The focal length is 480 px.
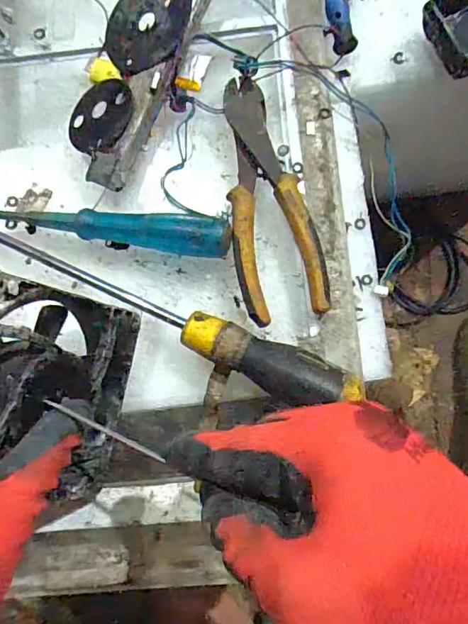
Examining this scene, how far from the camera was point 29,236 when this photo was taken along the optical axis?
34.7 cm

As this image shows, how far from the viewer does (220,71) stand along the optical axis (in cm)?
34.9

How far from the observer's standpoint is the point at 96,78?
346 mm

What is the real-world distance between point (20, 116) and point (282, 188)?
0.207m

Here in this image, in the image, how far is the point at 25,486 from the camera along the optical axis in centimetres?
22.2

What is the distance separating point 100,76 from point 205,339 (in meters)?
0.207

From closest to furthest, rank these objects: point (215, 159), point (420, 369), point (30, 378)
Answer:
point (30, 378)
point (215, 159)
point (420, 369)

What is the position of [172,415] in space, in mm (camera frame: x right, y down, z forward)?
(-43, 74, 338)

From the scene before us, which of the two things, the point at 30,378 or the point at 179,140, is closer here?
the point at 30,378

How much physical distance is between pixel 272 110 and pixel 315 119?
35 mm

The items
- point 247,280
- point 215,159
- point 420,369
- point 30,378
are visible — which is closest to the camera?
point 30,378

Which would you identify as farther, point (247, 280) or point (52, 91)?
point (52, 91)

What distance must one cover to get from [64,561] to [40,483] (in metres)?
0.122

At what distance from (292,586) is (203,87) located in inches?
12.62

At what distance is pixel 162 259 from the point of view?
1.112 feet

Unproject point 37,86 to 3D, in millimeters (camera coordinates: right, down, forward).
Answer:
(-149, -171, 361)

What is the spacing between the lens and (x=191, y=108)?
1.130 feet

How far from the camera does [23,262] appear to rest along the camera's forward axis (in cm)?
34.5

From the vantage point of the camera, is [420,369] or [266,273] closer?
[266,273]

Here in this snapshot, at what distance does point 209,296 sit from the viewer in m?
0.334

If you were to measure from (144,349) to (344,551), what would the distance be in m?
0.218

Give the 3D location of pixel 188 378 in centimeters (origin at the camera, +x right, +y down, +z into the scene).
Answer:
(-3.2, 4.8, 34.3)

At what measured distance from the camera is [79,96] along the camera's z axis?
35.6 centimetres
